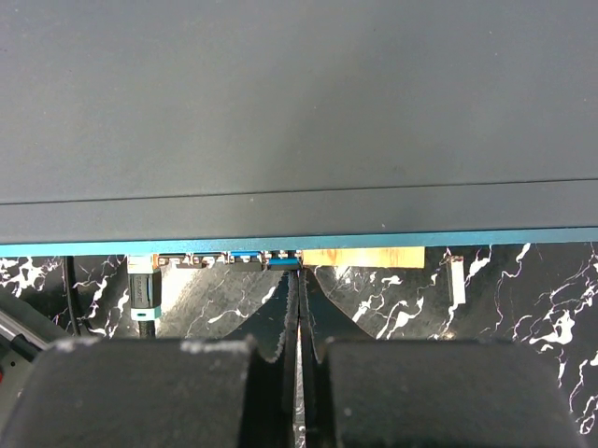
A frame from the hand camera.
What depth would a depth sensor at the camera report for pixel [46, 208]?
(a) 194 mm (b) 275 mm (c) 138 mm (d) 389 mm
c

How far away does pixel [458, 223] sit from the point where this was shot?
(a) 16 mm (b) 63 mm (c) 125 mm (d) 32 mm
c

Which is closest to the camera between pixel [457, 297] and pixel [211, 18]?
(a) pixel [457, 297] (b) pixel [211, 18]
b

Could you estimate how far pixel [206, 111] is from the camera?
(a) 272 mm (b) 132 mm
b

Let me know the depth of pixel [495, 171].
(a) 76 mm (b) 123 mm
b

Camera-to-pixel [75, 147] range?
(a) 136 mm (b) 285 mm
a

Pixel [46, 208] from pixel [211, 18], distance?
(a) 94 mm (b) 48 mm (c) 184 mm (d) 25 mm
a

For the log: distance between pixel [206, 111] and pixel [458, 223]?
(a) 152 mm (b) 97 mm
b

